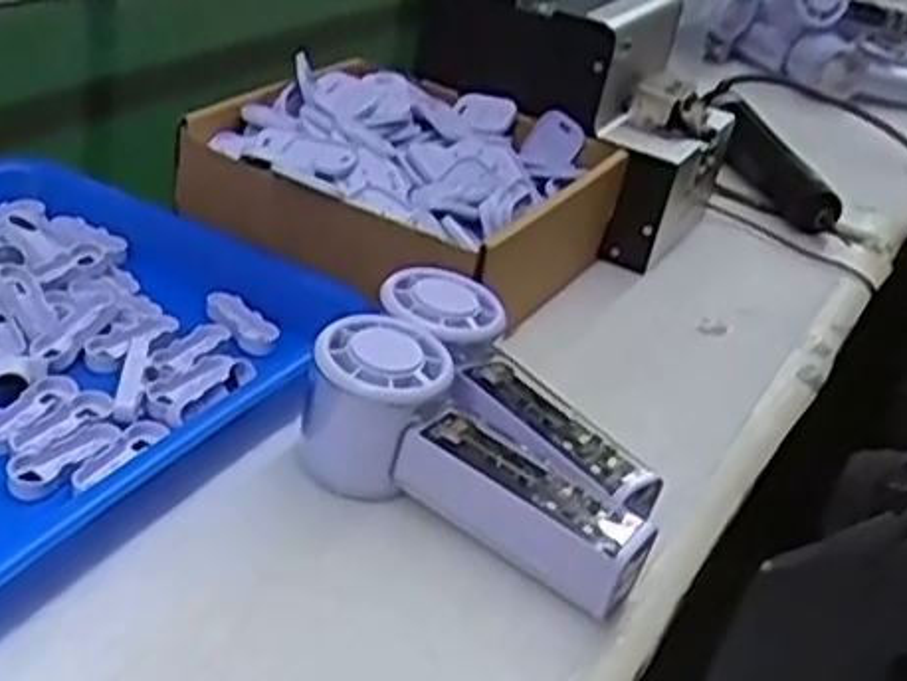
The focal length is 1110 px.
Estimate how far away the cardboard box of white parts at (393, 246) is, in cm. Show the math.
Opposite edges: (174, 162), (601, 241)
Actual size: about 24.9 cm
Size in pixels = sqrt((601 - 174)^2 + (241 - 162)^2) = 434 px
Depth = focal length * actual size / size in pixels = 1110 * 24.9 / 434 = 63.7 cm
